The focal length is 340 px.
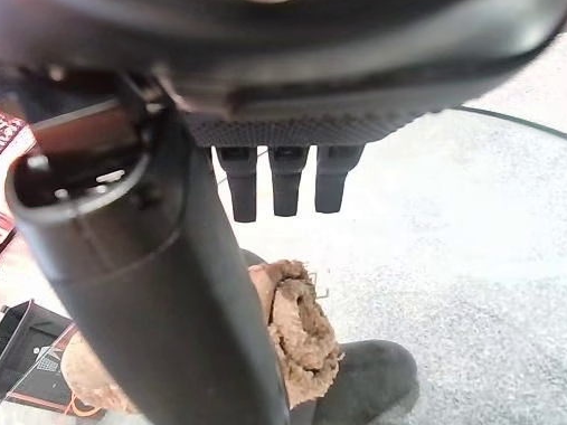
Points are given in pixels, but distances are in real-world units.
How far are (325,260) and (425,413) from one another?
0.337 m

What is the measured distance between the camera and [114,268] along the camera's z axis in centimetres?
5.8

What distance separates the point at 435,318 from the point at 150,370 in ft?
1.778

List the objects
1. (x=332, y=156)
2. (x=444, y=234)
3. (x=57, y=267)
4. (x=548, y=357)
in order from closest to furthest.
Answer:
(x=57, y=267)
(x=332, y=156)
(x=548, y=357)
(x=444, y=234)

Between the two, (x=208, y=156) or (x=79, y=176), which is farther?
(x=208, y=156)

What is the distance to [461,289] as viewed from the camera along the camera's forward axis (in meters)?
0.536

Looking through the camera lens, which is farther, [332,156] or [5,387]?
[5,387]

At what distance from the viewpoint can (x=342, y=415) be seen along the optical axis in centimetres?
47.0

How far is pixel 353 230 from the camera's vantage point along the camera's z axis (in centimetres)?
73.6

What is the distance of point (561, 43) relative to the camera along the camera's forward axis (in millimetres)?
720

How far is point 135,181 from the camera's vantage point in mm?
57

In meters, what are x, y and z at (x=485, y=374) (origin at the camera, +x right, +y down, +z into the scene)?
(0.264, 0.212, 0.450)

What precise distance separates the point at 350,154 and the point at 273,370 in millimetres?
70

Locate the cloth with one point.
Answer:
[295, 328]

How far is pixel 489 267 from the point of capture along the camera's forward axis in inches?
21.00

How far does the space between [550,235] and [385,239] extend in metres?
0.244

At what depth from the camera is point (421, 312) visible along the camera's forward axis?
546mm

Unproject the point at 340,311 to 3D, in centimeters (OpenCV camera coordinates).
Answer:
(10.5, 18.4, 62.5)
